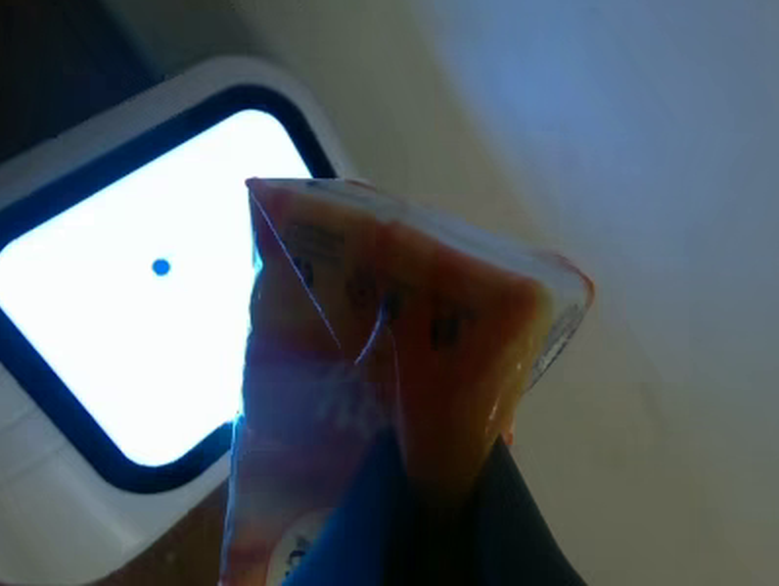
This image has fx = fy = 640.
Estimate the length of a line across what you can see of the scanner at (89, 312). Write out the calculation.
True size ≈ 9.1 cm
Edges: (12, 158), (189, 513)
Size in the image = √((189 - 12)² + (513 - 158)²) = 397 px
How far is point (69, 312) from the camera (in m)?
0.136
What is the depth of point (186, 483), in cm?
15.3
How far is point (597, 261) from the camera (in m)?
0.202
